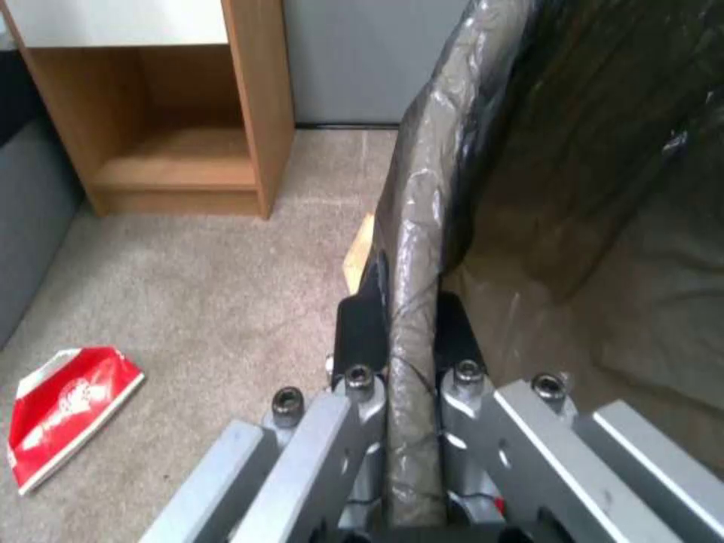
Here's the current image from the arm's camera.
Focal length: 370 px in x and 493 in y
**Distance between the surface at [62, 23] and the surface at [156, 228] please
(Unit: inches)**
Estimated: 12.3 in.

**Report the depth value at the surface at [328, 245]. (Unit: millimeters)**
It's about 761 mm away.

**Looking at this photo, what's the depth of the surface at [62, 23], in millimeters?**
About 627 mm from the camera.

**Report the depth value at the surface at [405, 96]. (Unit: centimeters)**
The depth is 96.5 cm.

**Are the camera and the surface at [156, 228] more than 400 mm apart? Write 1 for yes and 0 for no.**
1

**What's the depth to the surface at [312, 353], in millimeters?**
About 615 mm.

